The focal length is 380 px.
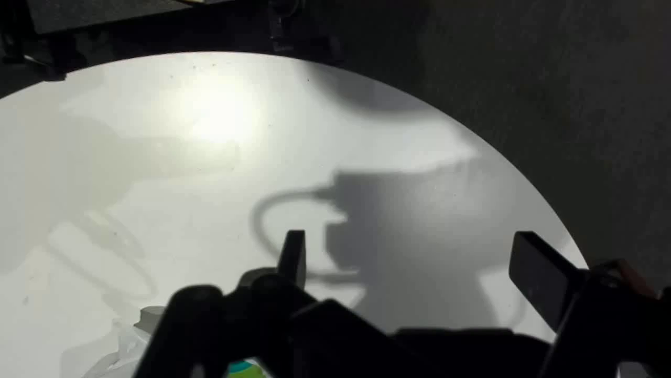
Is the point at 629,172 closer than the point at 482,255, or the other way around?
the point at 482,255

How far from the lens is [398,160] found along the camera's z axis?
43.9cm

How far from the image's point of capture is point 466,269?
461 mm

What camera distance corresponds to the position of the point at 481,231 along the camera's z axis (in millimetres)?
459

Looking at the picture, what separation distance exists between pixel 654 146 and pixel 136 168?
7.083ft

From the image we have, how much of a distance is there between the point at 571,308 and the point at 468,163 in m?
0.37

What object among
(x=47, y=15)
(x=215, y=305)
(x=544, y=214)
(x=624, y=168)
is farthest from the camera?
(x=624, y=168)

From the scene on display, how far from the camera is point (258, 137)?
418mm

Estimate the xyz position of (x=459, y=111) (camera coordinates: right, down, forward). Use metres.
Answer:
(0.523, -0.344, 1.638)

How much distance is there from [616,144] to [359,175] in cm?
181.0

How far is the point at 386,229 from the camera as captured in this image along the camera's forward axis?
445mm

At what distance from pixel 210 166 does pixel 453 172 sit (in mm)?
275

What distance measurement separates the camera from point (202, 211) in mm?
419

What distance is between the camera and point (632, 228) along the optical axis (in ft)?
5.92

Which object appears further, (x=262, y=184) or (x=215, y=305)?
(x=262, y=184)

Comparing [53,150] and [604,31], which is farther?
[604,31]

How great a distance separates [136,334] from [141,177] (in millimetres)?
164

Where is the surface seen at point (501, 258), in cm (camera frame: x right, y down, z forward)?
(20.0, 8.1, 46.5)

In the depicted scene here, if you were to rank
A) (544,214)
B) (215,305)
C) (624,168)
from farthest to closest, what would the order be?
(624,168) → (544,214) → (215,305)

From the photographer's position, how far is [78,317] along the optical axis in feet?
1.36

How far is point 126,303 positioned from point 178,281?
5.9 centimetres

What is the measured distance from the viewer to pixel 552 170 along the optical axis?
67.83 inches

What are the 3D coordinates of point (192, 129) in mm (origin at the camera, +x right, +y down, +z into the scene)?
(-153, -66, 409)
